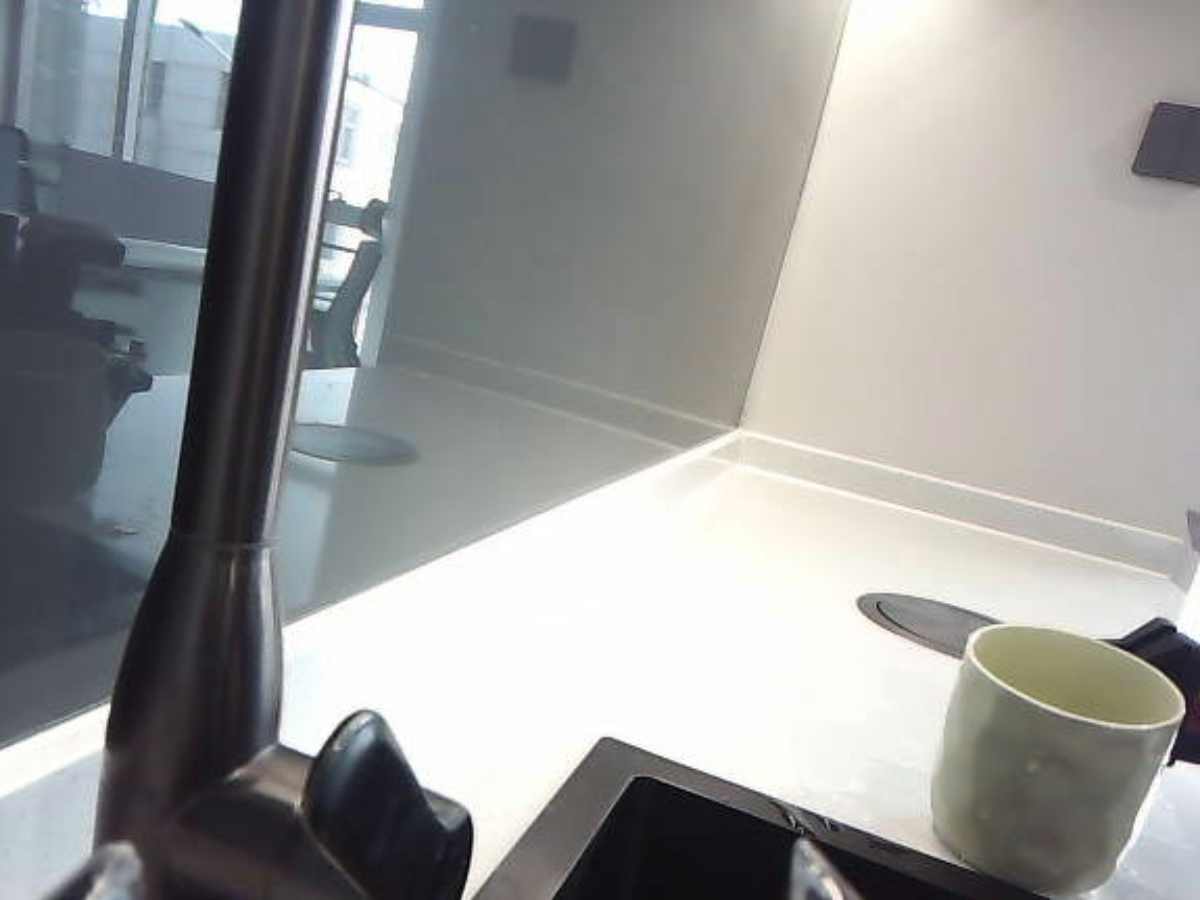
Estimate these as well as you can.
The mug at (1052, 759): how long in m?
0.123 m
